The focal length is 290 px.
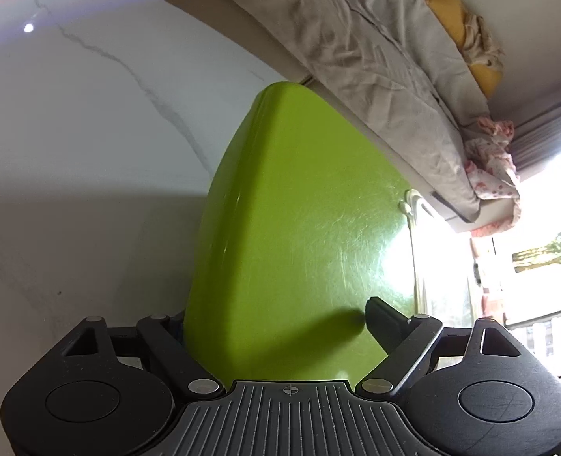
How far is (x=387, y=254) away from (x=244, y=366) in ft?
0.401

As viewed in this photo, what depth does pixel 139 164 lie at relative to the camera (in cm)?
25.2

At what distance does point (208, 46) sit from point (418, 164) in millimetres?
974

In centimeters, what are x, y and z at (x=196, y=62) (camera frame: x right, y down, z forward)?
(-11.3, -21.9, 33.8)

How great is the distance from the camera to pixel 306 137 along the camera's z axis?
0.174m

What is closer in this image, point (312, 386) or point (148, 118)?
point (312, 386)

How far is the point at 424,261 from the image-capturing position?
234 mm

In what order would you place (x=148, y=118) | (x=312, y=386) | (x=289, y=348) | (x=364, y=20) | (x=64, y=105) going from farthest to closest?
(x=364, y=20) > (x=148, y=118) > (x=64, y=105) > (x=289, y=348) > (x=312, y=386)

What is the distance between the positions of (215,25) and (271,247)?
83.2cm

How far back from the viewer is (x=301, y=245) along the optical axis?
13.6 centimetres

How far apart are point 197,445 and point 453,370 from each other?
0.210 feet

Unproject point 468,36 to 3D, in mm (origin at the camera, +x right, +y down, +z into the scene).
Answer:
(986, -1020, 1074)

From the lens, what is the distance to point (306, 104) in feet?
0.624

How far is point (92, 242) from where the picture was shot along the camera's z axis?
20.4cm

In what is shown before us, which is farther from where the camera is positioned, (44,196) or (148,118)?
(148,118)

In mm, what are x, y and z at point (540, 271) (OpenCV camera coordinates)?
(2611, 434, 2089)

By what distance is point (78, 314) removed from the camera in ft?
0.589

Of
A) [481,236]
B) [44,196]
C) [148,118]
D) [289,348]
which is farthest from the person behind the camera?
[481,236]

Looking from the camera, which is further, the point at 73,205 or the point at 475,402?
the point at 73,205

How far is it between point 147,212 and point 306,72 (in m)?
0.782

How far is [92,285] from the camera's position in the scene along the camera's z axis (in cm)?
19.5

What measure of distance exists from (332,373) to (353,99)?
93.0cm

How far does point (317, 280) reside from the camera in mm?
136
